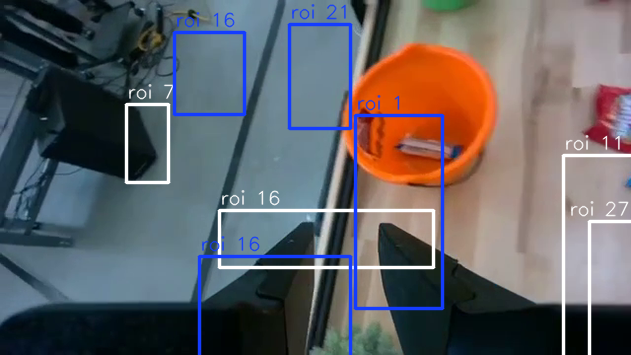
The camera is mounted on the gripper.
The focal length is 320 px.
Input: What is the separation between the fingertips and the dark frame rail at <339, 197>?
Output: 40 cm from the fingertips.
